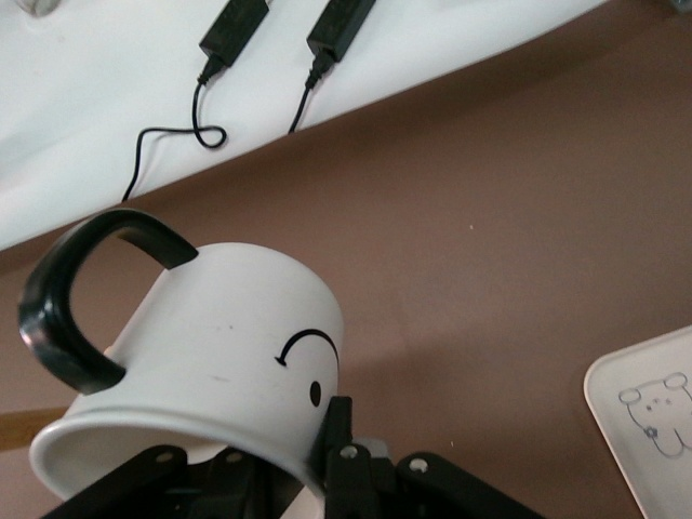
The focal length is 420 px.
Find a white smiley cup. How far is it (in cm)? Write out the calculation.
Position in the image: (224, 359)
Edges: (35, 354), (339, 353)
Span in pixels = √((339 - 35)² + (354 - 353)²) = 304 px
Physical span ≈ 9.8 cm
Distance = focal length × physical span / span in pixels = 420 × 9.8 / 304 = 13.5 cm
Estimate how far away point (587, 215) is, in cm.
43.1
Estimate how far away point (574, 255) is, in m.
0.425
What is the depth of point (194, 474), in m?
0.108
